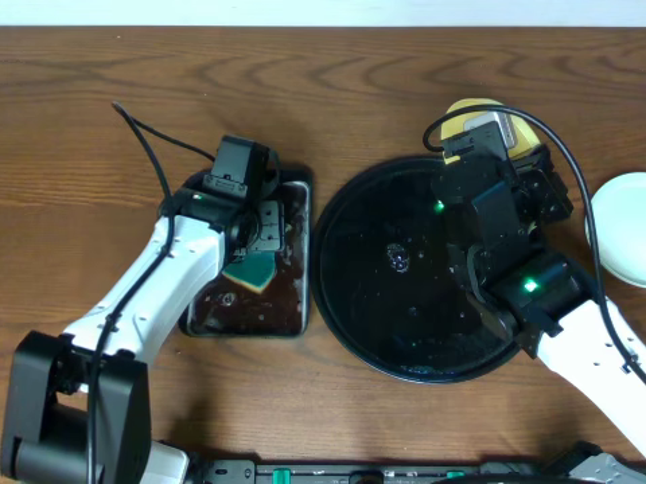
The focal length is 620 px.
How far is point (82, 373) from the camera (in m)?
0.465
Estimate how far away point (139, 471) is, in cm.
48.4
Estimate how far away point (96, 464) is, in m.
0.441
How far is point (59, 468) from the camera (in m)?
0.442
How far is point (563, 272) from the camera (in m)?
0.514
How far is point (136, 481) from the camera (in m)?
0.484
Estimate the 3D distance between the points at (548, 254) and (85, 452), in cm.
40.1
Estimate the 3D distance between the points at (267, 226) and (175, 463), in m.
0.299
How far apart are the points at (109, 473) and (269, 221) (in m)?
0.406
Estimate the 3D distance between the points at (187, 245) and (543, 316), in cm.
31.2
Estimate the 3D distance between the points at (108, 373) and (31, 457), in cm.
9.1
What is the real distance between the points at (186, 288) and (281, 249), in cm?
26.9
